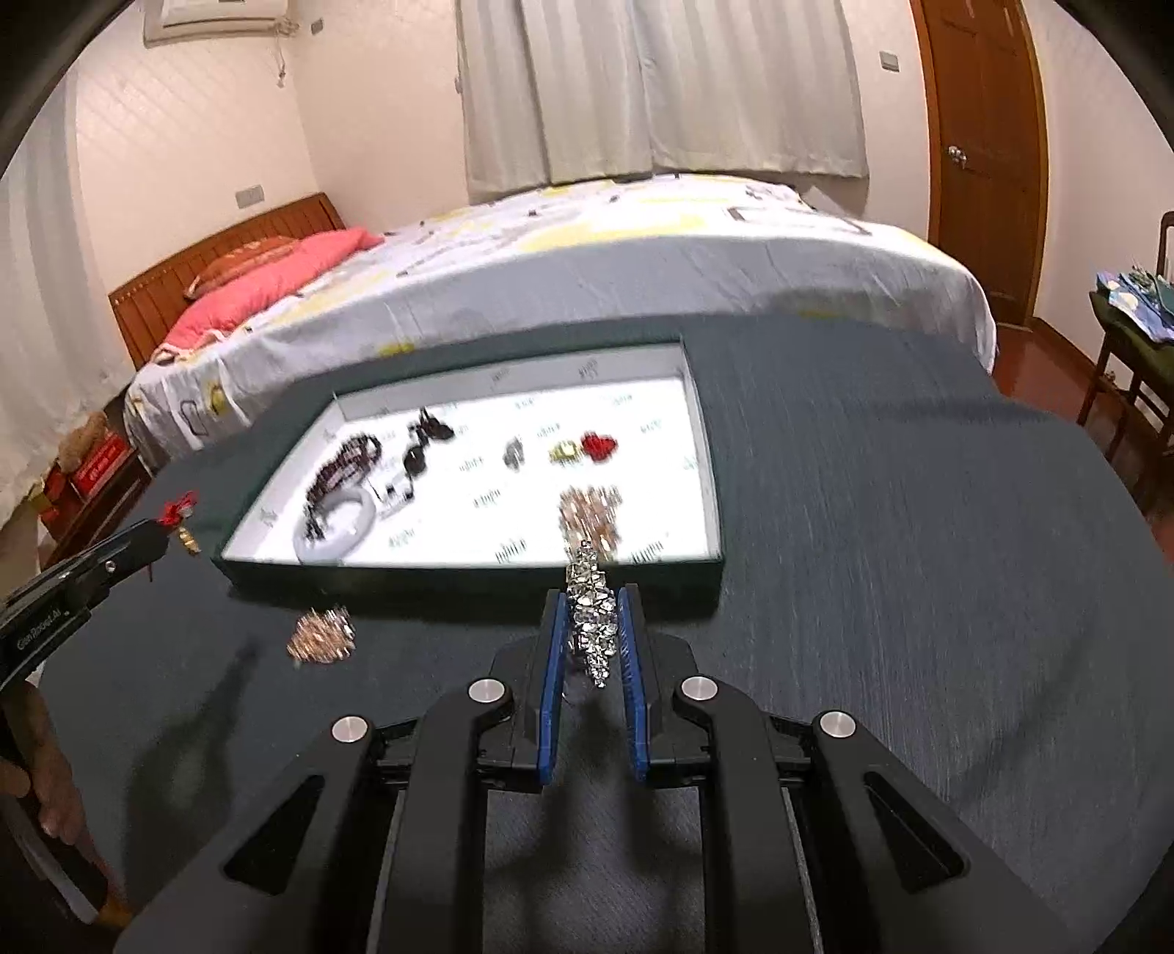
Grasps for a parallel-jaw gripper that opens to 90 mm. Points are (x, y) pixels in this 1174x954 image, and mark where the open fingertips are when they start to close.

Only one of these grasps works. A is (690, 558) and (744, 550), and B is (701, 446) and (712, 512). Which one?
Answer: A

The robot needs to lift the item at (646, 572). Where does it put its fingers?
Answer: [[681, 491], [741, 500]]

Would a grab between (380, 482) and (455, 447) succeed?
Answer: Yes

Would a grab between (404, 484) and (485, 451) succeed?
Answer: No

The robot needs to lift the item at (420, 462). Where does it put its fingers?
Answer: [[394, 475], [439, 452]]

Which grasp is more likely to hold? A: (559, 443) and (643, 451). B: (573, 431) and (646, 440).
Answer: A

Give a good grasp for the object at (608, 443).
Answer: [[569, 441], [629, 456]]

